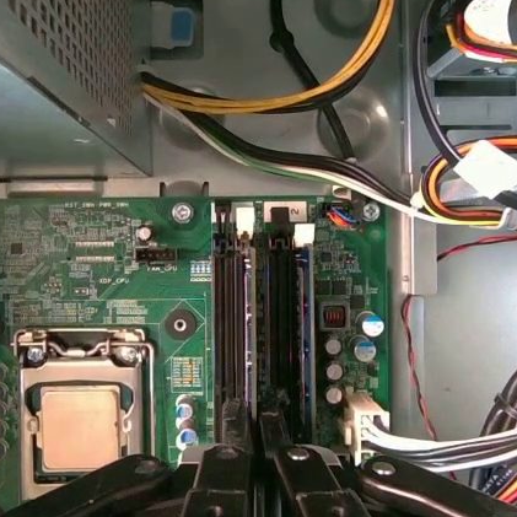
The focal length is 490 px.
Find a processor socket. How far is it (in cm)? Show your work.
Pixel: (82, 420)
Opposite edges: (20, 414), (153, 408)
Size in the image = √((153 - 20)² + (414 - 408)²) = 133 px
Real size ≈ 5.0 cm
Depth = focal length · real size / size in the image = 490 · 5.0 / 133 = 18.4 cm
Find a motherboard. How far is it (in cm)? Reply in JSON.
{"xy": [25, 342], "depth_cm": 18.4}
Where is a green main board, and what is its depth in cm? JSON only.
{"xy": [33, 283], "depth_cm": 18.8}
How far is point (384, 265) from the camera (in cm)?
18.8
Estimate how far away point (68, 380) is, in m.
0.182
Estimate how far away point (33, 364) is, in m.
0.184
